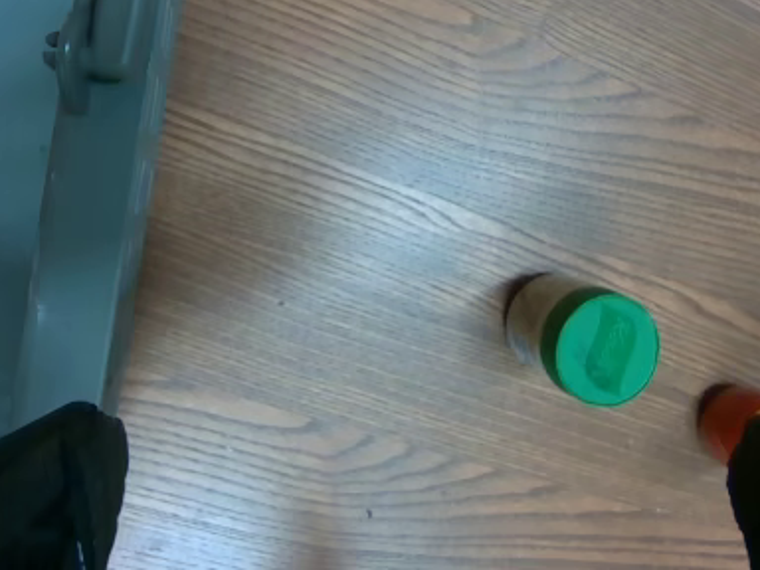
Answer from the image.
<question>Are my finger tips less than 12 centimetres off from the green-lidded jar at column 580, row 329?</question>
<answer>no</answer>
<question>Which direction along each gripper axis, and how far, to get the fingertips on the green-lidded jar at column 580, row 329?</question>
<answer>8.9 centimetres right; 14.4 centimetres down; 22.5 centimetres forward</answer>
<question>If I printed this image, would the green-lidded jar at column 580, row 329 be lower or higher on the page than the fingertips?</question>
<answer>higher</answer>
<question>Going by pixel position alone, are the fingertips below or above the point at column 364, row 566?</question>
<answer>above</answer>
